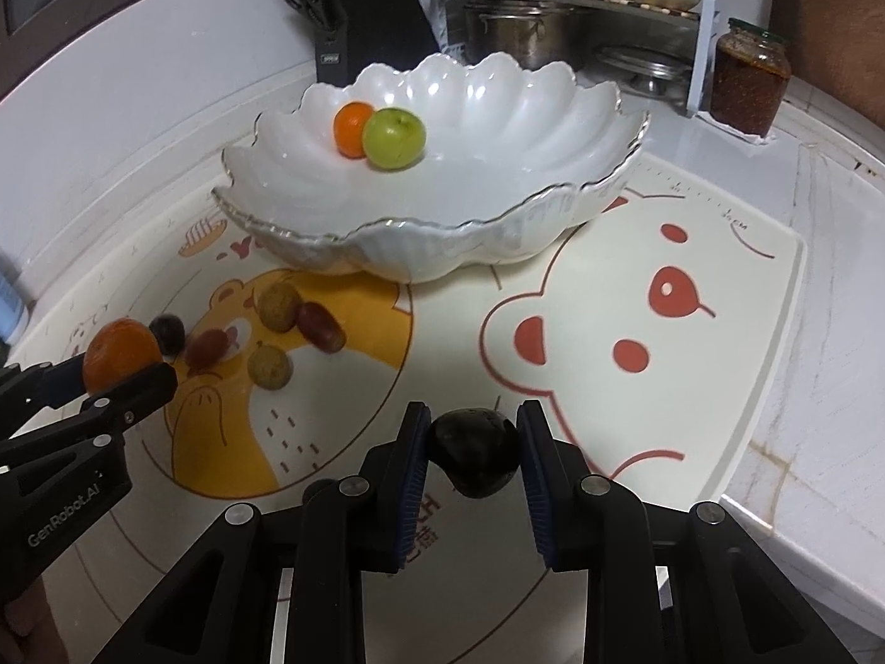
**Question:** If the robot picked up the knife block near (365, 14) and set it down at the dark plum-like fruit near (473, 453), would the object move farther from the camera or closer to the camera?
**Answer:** closer

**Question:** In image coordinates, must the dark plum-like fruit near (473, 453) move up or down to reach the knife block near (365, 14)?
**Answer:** up

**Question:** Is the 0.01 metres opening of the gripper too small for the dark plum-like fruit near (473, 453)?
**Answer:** yes

